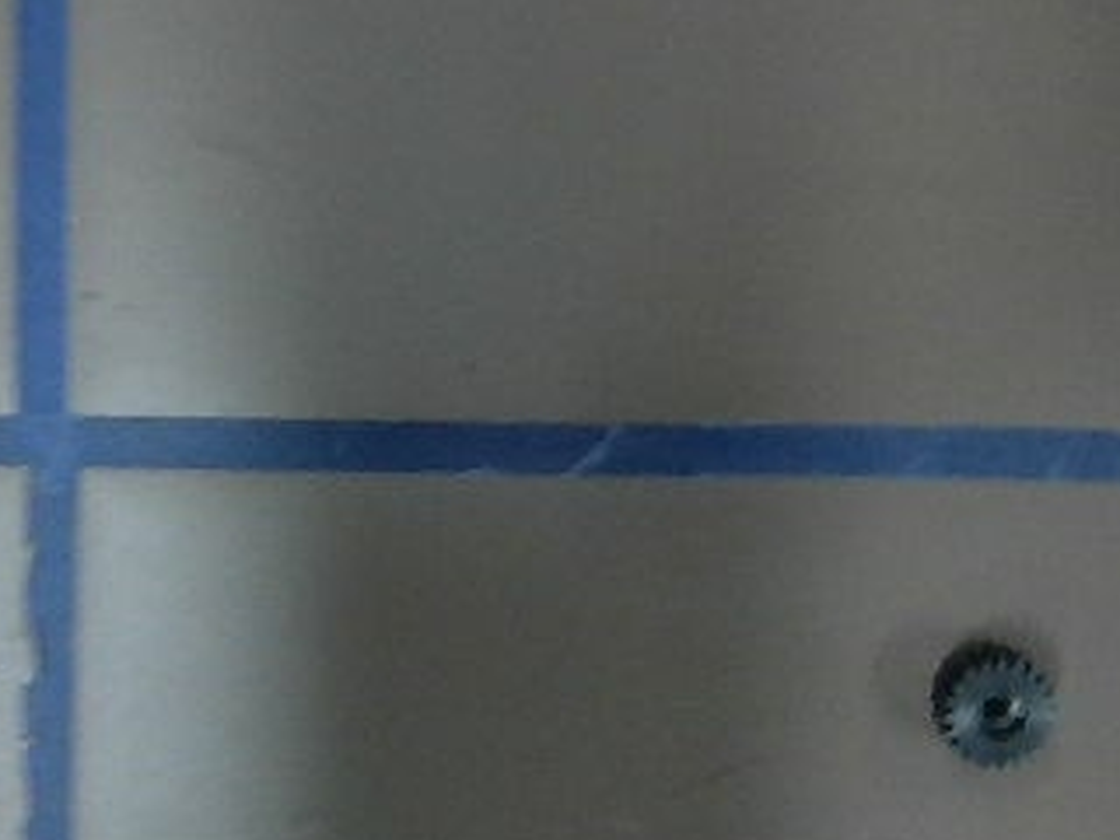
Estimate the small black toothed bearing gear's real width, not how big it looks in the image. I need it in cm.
2.4 cm

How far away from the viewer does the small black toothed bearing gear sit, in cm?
31.0 cm

